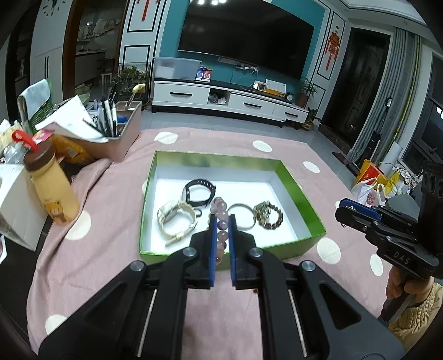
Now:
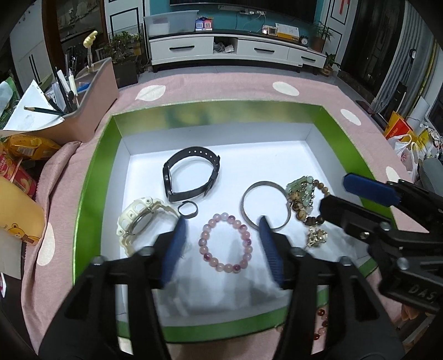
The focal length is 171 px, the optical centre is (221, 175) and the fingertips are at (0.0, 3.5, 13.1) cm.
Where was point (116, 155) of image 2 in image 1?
[154, 175]
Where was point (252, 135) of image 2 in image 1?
[234, 176]
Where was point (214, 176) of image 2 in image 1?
[212, 195]
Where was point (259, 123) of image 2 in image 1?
[240, 169]
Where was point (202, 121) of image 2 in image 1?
[204, 164]
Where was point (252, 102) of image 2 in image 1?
[237, 156]
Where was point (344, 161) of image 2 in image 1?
[292, 195]
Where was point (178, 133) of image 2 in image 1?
[189, 169]
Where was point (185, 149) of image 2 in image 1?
[196, 179]
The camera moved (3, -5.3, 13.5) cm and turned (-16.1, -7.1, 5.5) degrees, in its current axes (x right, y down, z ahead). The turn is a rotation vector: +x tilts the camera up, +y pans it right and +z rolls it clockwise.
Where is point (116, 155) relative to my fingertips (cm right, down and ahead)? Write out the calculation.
In image 1: (154, 175)
Lens distortion: too large to triangulate
Depth ≈ 16.7 cm
Right of the camera ≈ -12.0 cm
Down from the camera ≈ -2.3 cm
Offset = (right, down, depth) - fingertips = (-12.0, -2.3, 16.7) - (0.0, 3.5, 13.1) = (-12.0, -5.8, 3.6) cm
If I closed now, would that point be between the fingertips? no
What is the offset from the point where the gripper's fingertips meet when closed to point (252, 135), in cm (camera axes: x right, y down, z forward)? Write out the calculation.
In image 1: (234, 176)
Lens distortion: too large to triangulate
Depth ≈ 22.3 cm
Right of the camera ≈ 4.2 cm
Down from the camera ≈ -5.4 cm
Offset = (right, down, depth) - fingertips = (4.2, -5.4, 22.3) - (0.0, 3.5, 13.1) = (4.2, -8.9, 9.2) cm
If I closed now, would that point be between the fingertips? no
